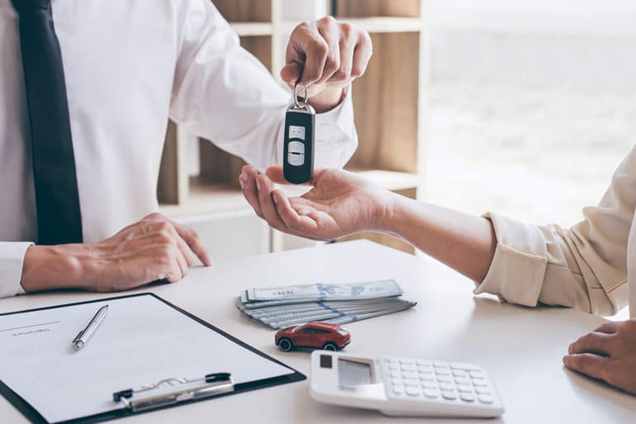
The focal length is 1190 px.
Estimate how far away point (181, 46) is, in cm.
156.9
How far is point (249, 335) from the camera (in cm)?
112.2
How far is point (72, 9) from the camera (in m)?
1.436
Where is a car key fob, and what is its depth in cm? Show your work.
Pixel: (299, 142)
Edge pixels: (297, 183), (306, 88)
Apparent size = √((306 − 297)² + (183 − 88)²) = 95 px
Real size ≈ 9.9 cm
Distance = focal length × real size ÷ apparent size = 1190 × 9.9 ÷ 95 = 124.0 cm
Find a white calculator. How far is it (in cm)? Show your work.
Pixel: (404, 385)
Edge pixels: (311, 375), (498, 397)
Apparent size = √((498 − 311)² + (397 − 375)²) = 188 px
Real size ≈ 15.5 cm
Distance = focal length × real size ÷ apparent size = 1190 × 15.5 ÷ 188 = 98.1 cm
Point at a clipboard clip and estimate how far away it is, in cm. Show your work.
Pixel: (173, 392)
Edge pixels: (113, 401), (233, 381)
Apparent size = √((233 − 113)² + (401 − 381)²) = 122 px
Real size ≈ 10.0 cm
Distance = focal length × real size ÷ apparent size = 1190 × 10.0 ÷ 122 = 97.5 cm
